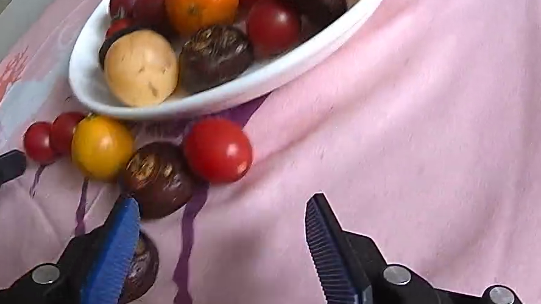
A string stretched from the dark fruit @ (x=215, y=53) to the red tomato @ (x=215, y=144) would measure 0.057m.
The range from the camera to the red tomato @ (x=215, y=144) is 0.161m.
Measured across, the red tomato @ (x=215, y=144) comes to 0.030m.
